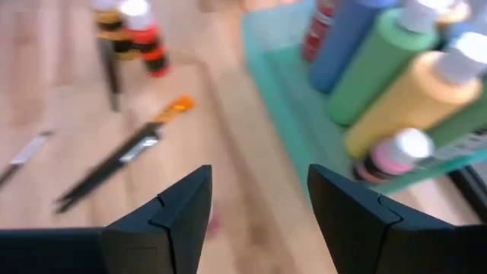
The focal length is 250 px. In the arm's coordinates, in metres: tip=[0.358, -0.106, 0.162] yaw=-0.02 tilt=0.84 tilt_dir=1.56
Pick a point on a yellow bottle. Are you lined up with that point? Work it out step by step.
Yellow bottle: pixel (437, 87)
Spot straight below the gripper: (252, 225)
Error right in the image ~ 0.131 m
Error up in the image ~ 0.080 m
Image right, in the arm's axes = (cos(yaw), sin(yaw)) = (cos(-0.02), sin(-0.02)) = (1.000, -0.020)
Image up, in the arm's axes = (-sin(yaw), cos(yaw)) = (0.020, 1.000)
Move = error right * image right + error up * image up = 0.131 * (1.000, -0.020) + 0.080 * (0.020, 1.000) = (0.133, 0.077) m
Goal = tip + move = (0.358, -0.106) + (0.133, 0.077) = (0.491, -0.029) m
Length of the move = sqrt(0.133**2 + 0.077**2) = 0.154 m
Lined up (within 0.02 m)? 0.154 >= 0.02, so no
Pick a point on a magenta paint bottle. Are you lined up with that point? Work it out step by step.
Magenta paint bottle: pixel (391, 159)
Spot straight below the gripper: (252, 225)
Error right in the image ~ 0.115 m
Error up in the image ~ 0.043 m
Image right, in the arm's axes = (cos(yaw), sin(yaw)) = (cos(-0.02), sin(-0.02)) = (1.000, -0.020)
Image up, in the arm's axes = (-sin(yaw), cos(yaw)) = (0.020, 1.000)
Move = error right * image right + error up * image up = 0.115 * (1.000, -0.020) + 0.043 * (0.020, 1.000) = (0.116, 0.041) m
Goal = tip + move = (0.358, -0.106) + (0.116, 0.041) = (0.474, -0.065) m
Length of the move = sqrt(0.116**2 + 0.041**2) = 0.123 m
Lined up (within 0.02 m)? 0.123 >= 0.02, so no
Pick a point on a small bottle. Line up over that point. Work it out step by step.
Small bottle: pixel (405, 34)
Spot straight below the gripper: (252, 225)
Error right in the image ~ 0.118 m
Error up in the image ~ 0.126 m
Image right, in the arm's axes = (cos(yaw), sin(yaw)) = (cos(-0.02), sin(-0.02)) = (1.000, -0.020)
Image up, in the arm's axes = (-sin(yaw), cos(yaw)) = (0.020, 1.000)
Move = error right * image right + error up * image up = 0.118 * (1.000, -0.020) + 0.126 * (0.020, 1.000) = (0.121, 0.124) m
Goal = tip + move = (0.358, -0.106) + (0.121, 0.124) = (0.479, 0.018) m
Length of the move = sqrt(0.121**2 + 0.124**2) = 0.173 m
Lined up before moving (within 0.02 m)? 0.173 >= 0.02, so no
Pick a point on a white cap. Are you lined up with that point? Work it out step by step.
White cap: pixel (462, 62)
Spot straight below the gripper: (252, 225)
Error right in the image ~ 0.134 m
Error up in the image ~ 0.084 m
Image right, in the arm's axes = (cos(yaw), sin(yaw)) = (cos(-0.02), sin(-0.02)) = (1.000, -0.020)
Image up, in the arm's axes = (-sin(yaw), cos(yaw)) = (0.020, 1.000)
Move = error right * image right + error up * image up = 0.134 * (1.000, -0.020) + 0.084 * (0.020, 1.000) = (0.136, 0.081) m
Goal = tip + move = (0.358, -0.106) + (0.136, 0.081) = (0.494, -0.025) m
Length of the move = sqrt(0.136**2 + 0.081**2) = 0.158 m
Lined up (within 0.02 m)? 0.158 >= 0.02, so no
